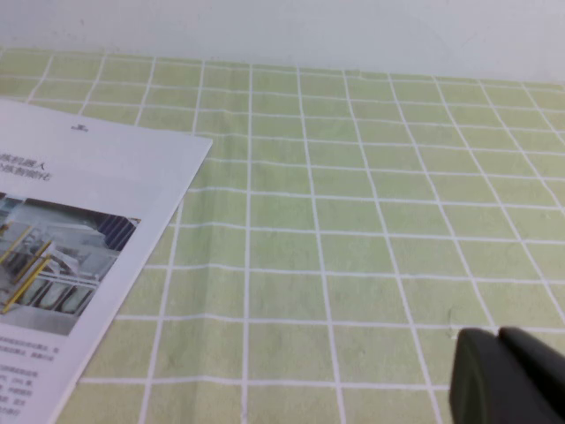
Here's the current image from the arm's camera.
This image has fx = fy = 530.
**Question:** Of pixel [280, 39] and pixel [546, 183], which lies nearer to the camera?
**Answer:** pixel [546, 183]

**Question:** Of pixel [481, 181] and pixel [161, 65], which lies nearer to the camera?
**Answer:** pixel [481, 181]

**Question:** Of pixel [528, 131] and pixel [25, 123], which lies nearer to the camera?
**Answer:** pixel [25, 123]

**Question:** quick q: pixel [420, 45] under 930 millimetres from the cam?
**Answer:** yes

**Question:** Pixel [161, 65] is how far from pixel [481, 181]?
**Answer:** around 318 millimetres

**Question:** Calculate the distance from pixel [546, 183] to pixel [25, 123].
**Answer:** around 420 millimetres

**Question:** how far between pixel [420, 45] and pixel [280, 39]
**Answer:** around 142 millimetres

